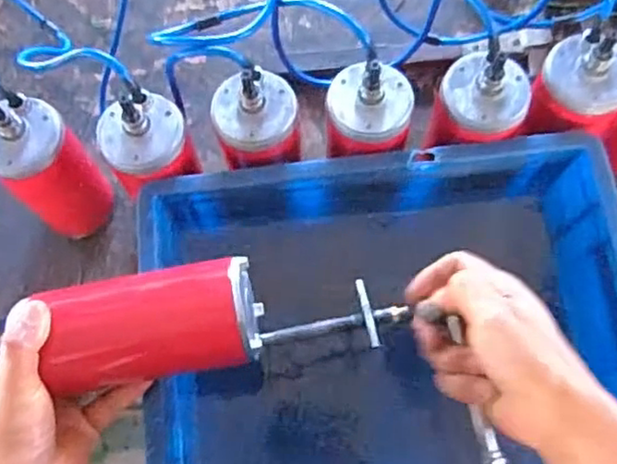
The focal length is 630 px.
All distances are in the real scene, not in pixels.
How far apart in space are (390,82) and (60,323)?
32.5 centimetres

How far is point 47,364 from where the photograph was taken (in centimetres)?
43.3

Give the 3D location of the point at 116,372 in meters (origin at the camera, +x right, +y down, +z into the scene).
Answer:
(-0.144, 0.105, 0.475)

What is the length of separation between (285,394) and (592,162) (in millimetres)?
353

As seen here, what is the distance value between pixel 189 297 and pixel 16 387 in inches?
5.52

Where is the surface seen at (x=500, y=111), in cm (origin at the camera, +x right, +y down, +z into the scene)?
(15.9, -10.1, 52.9)

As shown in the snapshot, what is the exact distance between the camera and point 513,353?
1.315 ft

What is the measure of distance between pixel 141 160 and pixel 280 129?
0.119 metres

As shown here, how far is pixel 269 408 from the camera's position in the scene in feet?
2.030

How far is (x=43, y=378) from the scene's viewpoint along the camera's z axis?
1.414ft

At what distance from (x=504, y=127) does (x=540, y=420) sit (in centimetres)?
24.4

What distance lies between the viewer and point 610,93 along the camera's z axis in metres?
0.529

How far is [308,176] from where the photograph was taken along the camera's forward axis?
53.9cm

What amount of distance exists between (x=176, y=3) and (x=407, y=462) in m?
0.584

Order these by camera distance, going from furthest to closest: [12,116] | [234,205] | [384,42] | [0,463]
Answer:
[384,42] > [234,205] > [12,116] > [0,463]

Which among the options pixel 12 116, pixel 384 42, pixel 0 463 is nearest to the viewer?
pixel 0 463

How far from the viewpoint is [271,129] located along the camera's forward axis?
537 millimetres

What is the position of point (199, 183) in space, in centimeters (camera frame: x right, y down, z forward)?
(-9.4, -4.2, 54.9)

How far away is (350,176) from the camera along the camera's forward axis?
546 mm

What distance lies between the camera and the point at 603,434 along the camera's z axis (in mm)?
378

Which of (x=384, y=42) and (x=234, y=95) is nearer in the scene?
(x=234, y=95)

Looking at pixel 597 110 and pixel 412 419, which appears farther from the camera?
pixel 412 419

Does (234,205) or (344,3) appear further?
(344,3)
